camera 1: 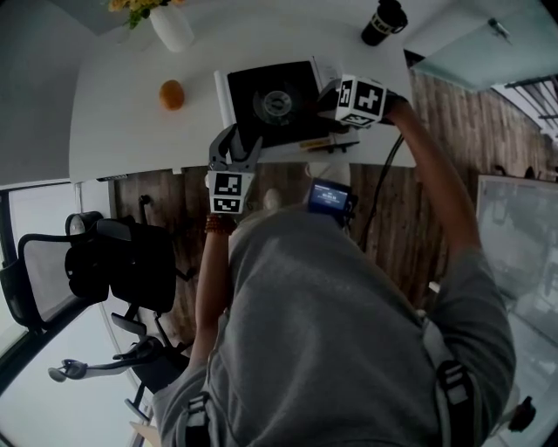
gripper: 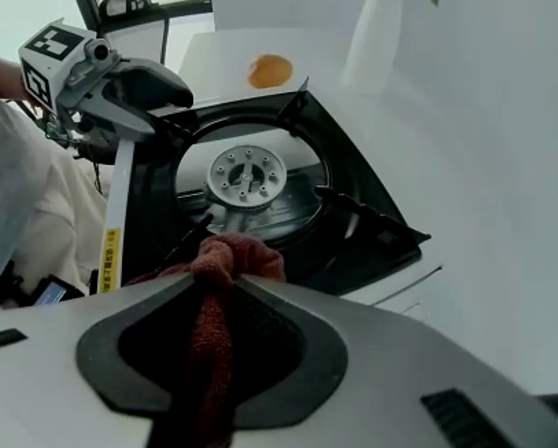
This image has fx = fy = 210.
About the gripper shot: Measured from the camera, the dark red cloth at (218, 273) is 8.3 cm away.
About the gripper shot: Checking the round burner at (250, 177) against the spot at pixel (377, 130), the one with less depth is the round burner at (250, 177).
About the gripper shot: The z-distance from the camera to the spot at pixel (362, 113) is 36.3 cm.
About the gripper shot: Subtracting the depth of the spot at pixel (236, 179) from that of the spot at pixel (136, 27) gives 55.0 cm.
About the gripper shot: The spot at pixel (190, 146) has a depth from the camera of 17.6 cm.
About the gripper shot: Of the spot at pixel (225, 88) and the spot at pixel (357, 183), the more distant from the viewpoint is the spot at pixel (225, 88).
